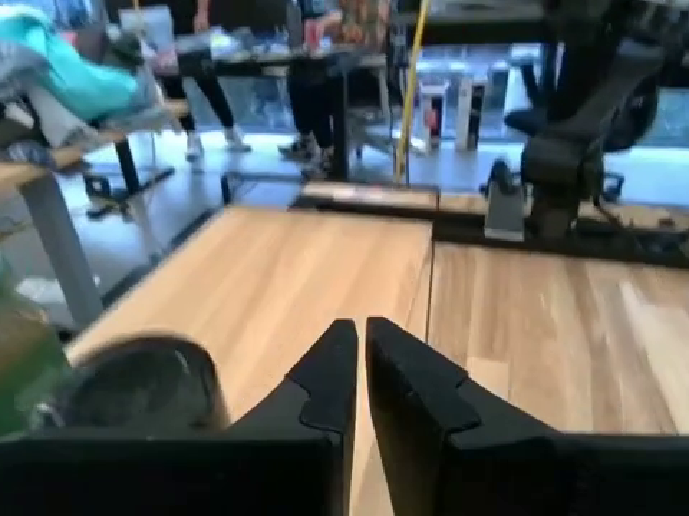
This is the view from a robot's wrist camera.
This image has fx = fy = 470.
<question>Estimate, in the real 3D scene, the distance from the surface at (122,221) to the surface at (280,148).
A) 0.62 m
B) 0.31 m
C) 1.27 m
D) 0.15 m</question>
<answer>C</answer>
<question>Estimate, in the real 3D scene, the distance from the surface at (213,46) to the surface at (523,248).
A) 2.11 m
B) 3.90 m</question>
<answer>A</answer>
<question>Estimate, in the real 3D scene, the distance from the surface at (131,220) to the surface at (363,423).
A) 5.83 m
B) 2.80 m</question>
<answer>B</answer>
<question>I want the one farther from the camera, the surface at (363,423) or the surface at (280,62).
A) the surface at (280,62)
B) the surface at (363,423)</question>
<answer>A</answer>
<question>What's the z-distance of the surface at (122,221) from the camera?
A) 1.65 m
B) 7.00 m
C) 2.67 m
D) 4.33 m</question>
<answer>C</answer>
<question>what depth is the surface at (213,46) at
A) 1.42 m
B) 2.27 m</question>
<answer>B</answer>
<question>camera to the surface at (131,220) distance pls
A) 6.92 m
B) 2.69 m
C) 4.32 m
D) 11.10 m</question>
<answer>B</answer>
